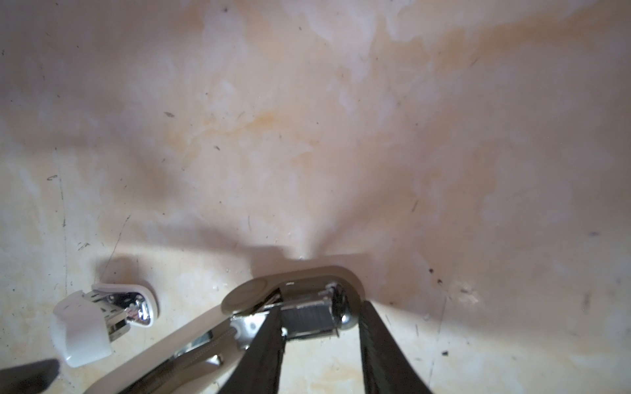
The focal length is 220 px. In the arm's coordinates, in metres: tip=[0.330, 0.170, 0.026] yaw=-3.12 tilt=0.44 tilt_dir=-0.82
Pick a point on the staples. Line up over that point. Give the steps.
Staples: pixel (308, 315)
Where the gripper would land: (317, 318)
Gap right in the image ≈ -0.003 m
Gap up in the image ≈ 0.002 m
Image right, in the arm's axes = (cos(yaw), sin(yaw)) = (cos(-3.12), sin(-3.12)) = (-1.000, -0.022)
Image up, in the arm's axes = (-sin(yaw), cos(yaw)) = (0.022, -1.000)
Move = gap right × image right + gap up × image up = -0.003 × (-1.000, -0.022) + 0.002 × (0.022, -1.000) = (0.003, -0.002) m
New position = tip + move = (0.330, 0.170) + (0.003, -0.002) = (0.333, 0.168) m
Distance to move = √(0.003² + (-0.002)²) = 0.004 m
Lined up before moving (within 0.02 m)? 0.004 < 0.02, so yes
